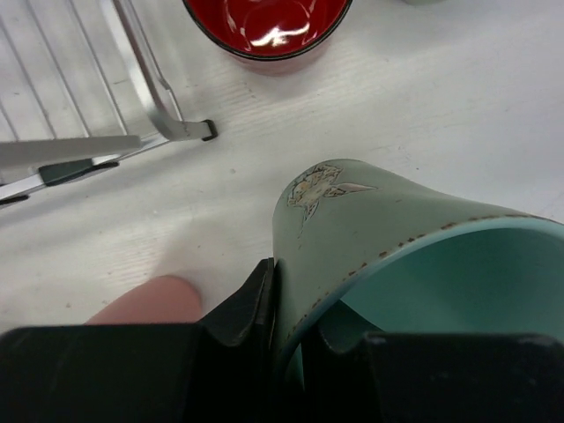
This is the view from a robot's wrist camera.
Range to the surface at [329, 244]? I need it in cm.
9.7cm

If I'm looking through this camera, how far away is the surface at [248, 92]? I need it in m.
0.257m

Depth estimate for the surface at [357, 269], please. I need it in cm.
7.6cm

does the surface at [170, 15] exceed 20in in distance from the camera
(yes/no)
no

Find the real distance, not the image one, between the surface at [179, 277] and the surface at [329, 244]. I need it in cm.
22.7cm

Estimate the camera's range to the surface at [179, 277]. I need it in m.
0.293m

